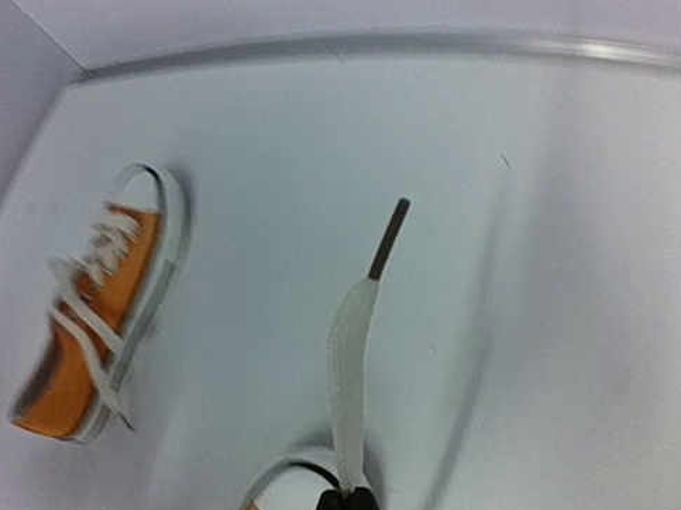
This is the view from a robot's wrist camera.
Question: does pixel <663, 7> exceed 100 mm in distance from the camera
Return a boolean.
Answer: True

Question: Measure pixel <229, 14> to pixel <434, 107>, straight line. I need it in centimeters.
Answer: Close to 27.4 cm.

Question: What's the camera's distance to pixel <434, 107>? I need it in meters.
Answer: Looks like 0.360 m.

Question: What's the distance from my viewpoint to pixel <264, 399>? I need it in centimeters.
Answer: Roughly 31.6 cm.

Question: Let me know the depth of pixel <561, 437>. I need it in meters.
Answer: The depth is 0.240 m.

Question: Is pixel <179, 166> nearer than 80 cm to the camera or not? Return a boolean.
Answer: True

